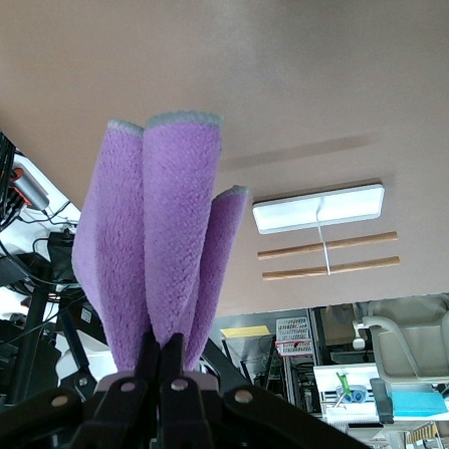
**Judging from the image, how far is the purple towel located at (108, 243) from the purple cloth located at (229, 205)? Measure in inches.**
2.3

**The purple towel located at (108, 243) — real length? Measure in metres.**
0.094

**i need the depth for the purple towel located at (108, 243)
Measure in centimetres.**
16.5

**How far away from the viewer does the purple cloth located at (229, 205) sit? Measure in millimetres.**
182

